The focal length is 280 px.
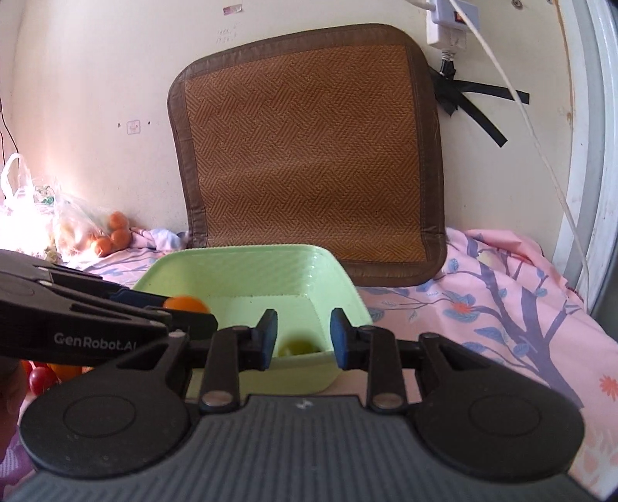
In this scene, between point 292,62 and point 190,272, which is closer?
point 190,272

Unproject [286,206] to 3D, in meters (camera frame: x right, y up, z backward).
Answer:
(-0.020, 0.056, -0.391)

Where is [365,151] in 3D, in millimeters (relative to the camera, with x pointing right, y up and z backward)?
(80, 121, -341)

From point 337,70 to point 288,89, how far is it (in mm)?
68

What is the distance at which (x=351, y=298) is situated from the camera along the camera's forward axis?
19.4cm

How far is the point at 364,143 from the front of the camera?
1.111ft

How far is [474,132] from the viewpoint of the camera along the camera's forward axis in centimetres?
32.2

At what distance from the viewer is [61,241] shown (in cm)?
36.1

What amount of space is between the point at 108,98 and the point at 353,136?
0.441 m

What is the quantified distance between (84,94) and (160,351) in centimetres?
59.9

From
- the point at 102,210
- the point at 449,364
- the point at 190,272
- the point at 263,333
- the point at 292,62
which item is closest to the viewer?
the point at 449,364

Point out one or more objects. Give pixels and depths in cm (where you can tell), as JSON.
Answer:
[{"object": "green tomato", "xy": [295, 346]}, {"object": "bed", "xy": [502, 278], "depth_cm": 28.1}, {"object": "plastic bag", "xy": [27, 208]}]

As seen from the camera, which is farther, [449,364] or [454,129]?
[454,129]

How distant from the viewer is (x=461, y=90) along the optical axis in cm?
30.3

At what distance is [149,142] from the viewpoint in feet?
1.342

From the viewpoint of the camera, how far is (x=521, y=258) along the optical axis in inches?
12.50

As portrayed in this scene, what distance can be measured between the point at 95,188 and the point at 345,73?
0.500 metres

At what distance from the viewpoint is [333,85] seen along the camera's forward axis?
0.320m
